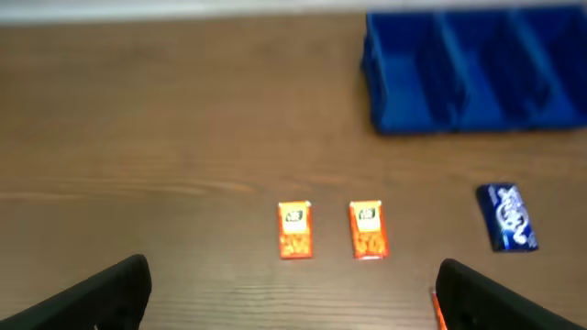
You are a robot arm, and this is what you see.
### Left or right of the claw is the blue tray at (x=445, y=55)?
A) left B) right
B)

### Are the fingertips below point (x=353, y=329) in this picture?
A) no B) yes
A)

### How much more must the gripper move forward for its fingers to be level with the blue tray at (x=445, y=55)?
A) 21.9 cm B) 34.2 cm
B)

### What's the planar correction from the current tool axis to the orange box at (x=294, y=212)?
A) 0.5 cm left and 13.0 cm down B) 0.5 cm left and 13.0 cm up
A)

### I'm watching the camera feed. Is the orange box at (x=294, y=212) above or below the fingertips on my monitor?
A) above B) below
A)

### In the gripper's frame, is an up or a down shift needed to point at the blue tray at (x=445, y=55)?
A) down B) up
B)

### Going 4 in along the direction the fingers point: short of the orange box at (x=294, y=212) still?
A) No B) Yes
B)

